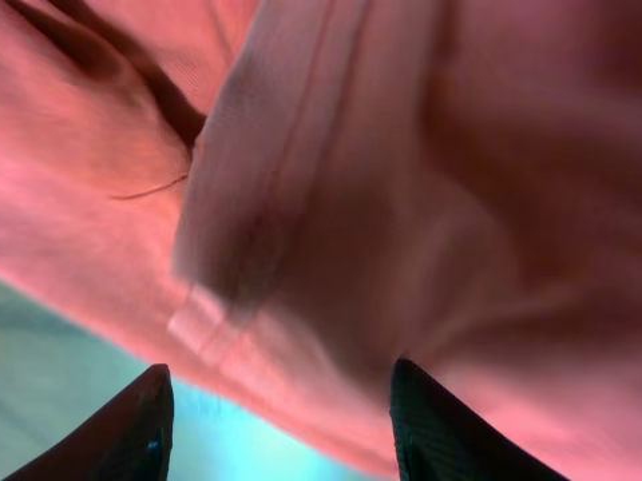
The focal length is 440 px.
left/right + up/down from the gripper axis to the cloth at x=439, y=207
4.0 cm right and 3.3 cm up

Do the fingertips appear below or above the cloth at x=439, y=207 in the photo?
below

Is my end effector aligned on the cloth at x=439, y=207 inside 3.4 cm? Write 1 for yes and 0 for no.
0

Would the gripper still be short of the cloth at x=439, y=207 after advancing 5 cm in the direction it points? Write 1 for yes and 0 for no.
0

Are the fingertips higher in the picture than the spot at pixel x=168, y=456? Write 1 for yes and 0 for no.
1

